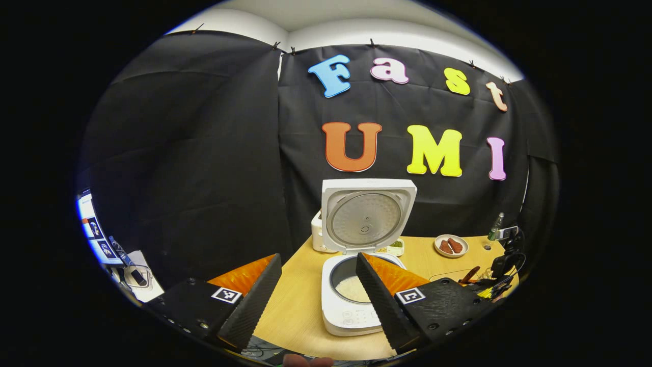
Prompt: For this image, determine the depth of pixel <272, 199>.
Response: 87.5 centimeters.

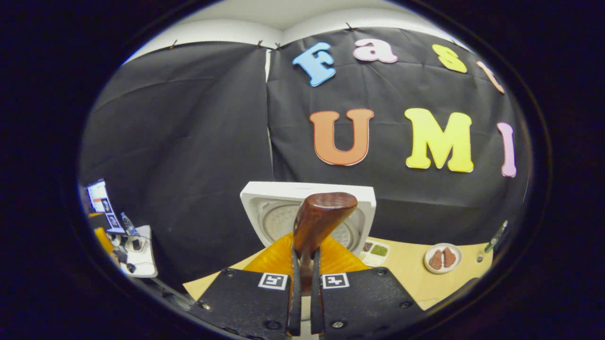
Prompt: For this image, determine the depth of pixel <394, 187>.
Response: 60.8 centimeters.

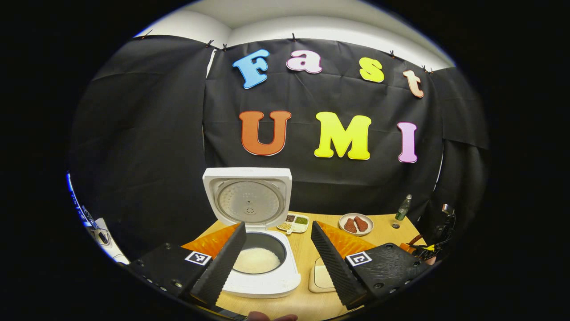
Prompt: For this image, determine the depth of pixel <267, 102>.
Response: 79.2 centimeters.

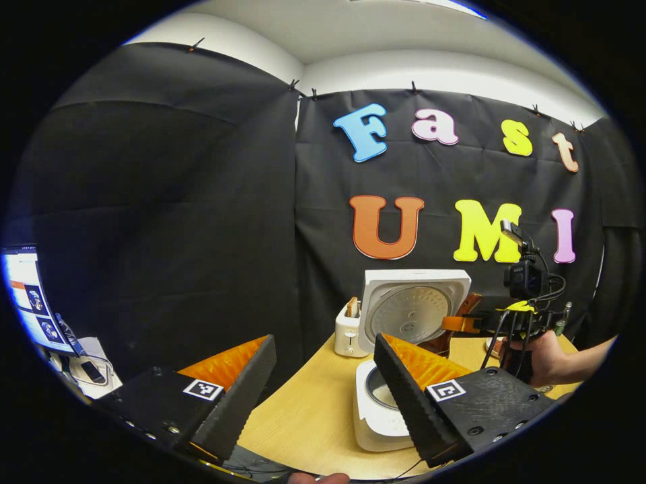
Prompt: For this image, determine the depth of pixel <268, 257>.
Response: 85.2 centimeters.

